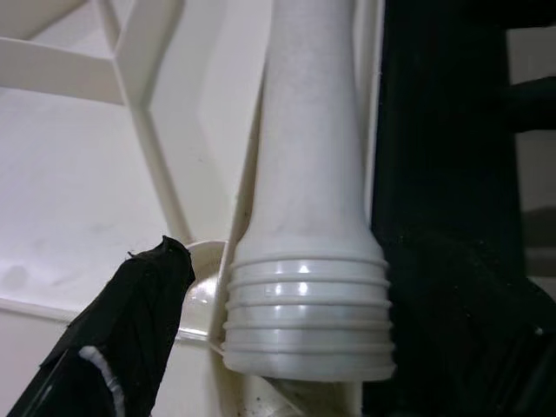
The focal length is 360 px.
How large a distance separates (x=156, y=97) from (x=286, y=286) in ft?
0.387

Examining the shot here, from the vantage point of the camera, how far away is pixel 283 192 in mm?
117

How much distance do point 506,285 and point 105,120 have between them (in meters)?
0.168

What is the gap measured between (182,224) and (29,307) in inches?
2.50

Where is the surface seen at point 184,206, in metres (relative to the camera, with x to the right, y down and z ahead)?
(-0.041, -0.001, 0.152)

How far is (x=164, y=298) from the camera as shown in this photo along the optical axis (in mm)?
84

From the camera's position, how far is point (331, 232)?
0.355ft

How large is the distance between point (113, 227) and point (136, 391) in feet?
0.303

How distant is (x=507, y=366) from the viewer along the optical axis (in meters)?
0.061

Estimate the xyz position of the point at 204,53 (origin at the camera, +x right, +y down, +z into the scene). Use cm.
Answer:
(-3.8, -7.9, 17.7)

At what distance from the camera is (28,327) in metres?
0.129

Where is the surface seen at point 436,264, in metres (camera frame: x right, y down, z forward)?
(0.036, 0.013, 0.081)

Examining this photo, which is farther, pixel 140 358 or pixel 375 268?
pixel 375 268

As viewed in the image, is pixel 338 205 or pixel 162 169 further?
pixel 162 169

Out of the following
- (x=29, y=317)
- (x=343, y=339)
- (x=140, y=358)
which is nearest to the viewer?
(x=140, y=358)

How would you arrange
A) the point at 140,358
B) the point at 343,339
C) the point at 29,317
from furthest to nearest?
the point at 29,317 > the point at 343,339 > the point at 140,358

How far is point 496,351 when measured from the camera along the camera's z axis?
0.063 metres

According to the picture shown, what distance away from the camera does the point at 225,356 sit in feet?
0.339

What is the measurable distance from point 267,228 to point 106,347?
6.2 centimetres

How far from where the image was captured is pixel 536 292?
0.065 meters

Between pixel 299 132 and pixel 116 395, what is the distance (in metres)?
0.091

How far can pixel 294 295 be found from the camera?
0.321 ft

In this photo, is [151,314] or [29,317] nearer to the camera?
[151,314]
